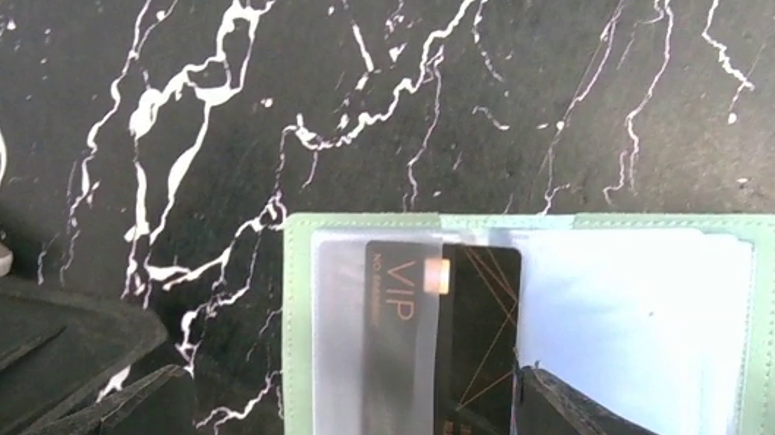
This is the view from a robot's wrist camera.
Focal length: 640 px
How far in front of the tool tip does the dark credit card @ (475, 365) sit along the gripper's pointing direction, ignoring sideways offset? The approach-axis offset between the TCP and the dark credit card @ (475, 365) is 1.2 in.
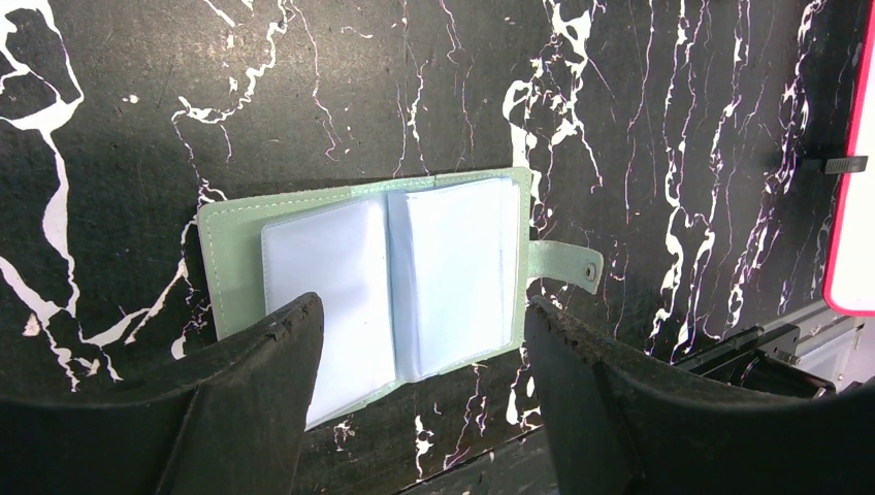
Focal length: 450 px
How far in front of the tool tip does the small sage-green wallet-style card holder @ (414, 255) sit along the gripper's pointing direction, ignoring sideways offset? The approach-axis offset between the TCP and the small sage-green wallet-style card holder @ (414, 255) is 1.8 in.
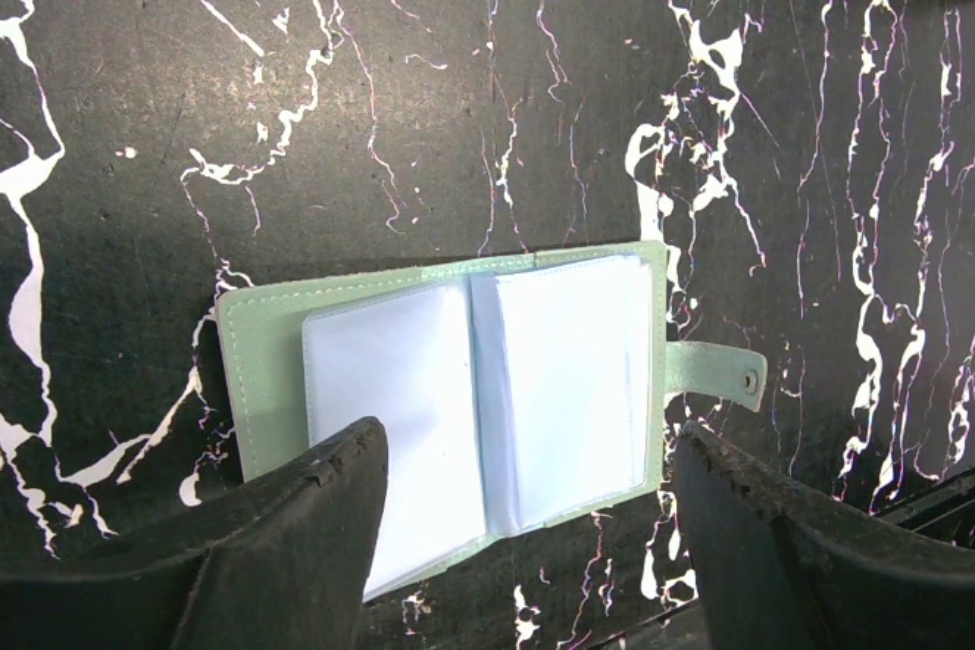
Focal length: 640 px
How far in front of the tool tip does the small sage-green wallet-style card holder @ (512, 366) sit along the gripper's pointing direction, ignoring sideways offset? The approach-axis offset between the TCP and the small sage-green wallet-style card holder @ (512, 366) is 2.0 in.
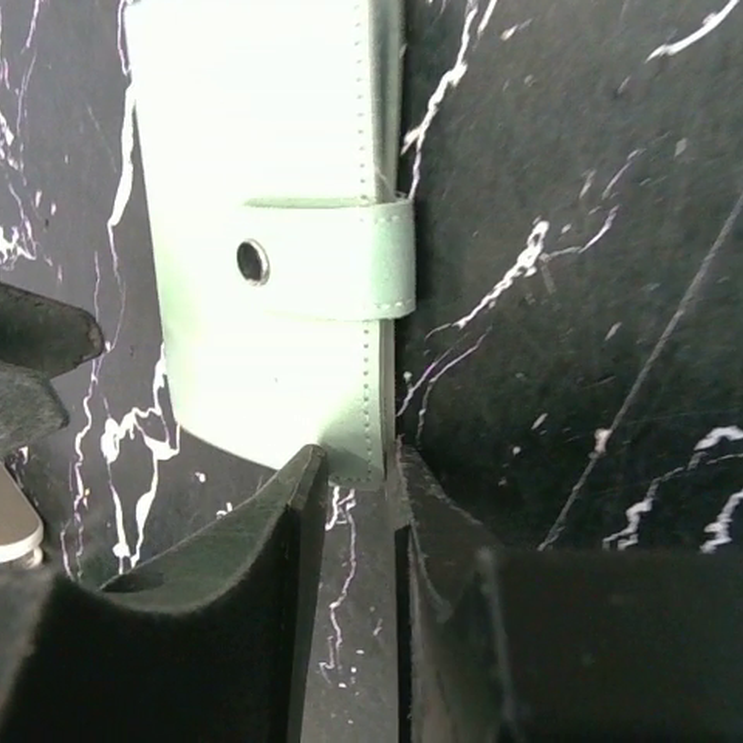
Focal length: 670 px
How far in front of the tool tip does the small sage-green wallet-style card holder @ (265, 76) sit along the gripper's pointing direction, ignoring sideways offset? The approach-axis offset between the TCP and the small sage-green wallet-style card holder @ (265, 76) is 1.8 in.
